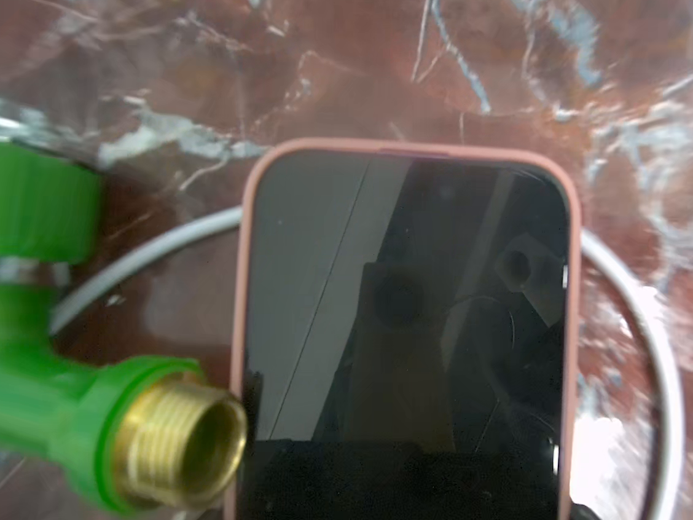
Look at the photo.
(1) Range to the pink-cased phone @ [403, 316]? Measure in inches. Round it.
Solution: 4 inches, roughly.
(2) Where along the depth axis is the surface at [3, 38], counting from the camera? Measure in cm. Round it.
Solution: 14 centimeters.
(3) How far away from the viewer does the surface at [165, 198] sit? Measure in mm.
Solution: Looks like 125 millimeters.
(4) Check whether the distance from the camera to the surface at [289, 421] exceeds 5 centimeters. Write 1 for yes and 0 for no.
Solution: 1
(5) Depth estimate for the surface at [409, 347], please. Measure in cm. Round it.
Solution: 9 centimeters or so.
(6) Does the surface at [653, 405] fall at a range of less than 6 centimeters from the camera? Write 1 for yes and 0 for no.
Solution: 0
